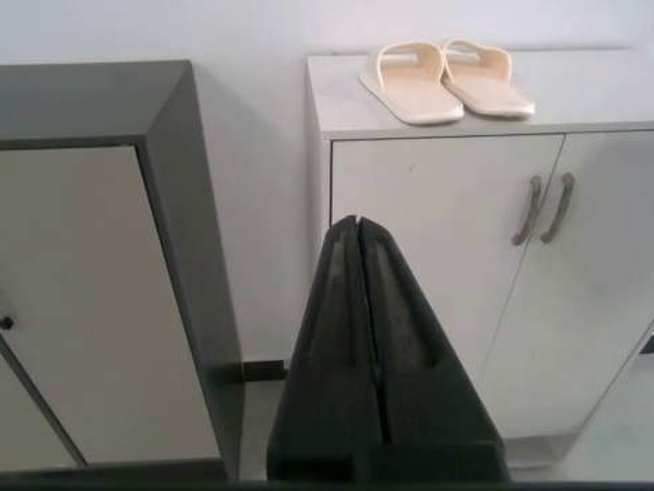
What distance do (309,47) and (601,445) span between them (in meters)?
0.822

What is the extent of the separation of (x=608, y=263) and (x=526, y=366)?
0.565ft

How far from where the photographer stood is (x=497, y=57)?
44.1 centimetres

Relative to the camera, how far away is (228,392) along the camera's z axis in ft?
2.214

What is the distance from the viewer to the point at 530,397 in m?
0.620

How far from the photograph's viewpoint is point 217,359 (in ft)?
1.991

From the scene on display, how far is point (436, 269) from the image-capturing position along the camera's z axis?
46.3 centimetres

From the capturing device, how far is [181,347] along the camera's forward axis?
19.64 inches

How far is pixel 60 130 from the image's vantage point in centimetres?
36.5

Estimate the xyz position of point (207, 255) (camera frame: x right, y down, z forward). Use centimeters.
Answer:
(-15.5, 1.4, 57.5)

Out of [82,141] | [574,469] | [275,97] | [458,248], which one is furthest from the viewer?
[574,469]

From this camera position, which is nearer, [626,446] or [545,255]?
[545,255]

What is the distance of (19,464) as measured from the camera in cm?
60.2

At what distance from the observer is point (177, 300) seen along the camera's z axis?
46.0 centimetres

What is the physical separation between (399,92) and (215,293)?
0.366 meters

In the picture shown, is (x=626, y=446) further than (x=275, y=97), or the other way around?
(x=626, y=446)

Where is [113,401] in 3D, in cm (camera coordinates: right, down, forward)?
(-26.6, 19.5, 54.5)

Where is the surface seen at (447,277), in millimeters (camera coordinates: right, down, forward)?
(128, 34, 472)

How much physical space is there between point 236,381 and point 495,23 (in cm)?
64.5

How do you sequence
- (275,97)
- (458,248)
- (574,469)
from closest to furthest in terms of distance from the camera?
1. (458,248)
2. (275,97)
3. (574,469)

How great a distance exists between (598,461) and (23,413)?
896mm

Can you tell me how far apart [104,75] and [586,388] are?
72.8 cm

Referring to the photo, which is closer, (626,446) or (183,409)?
(183,409)
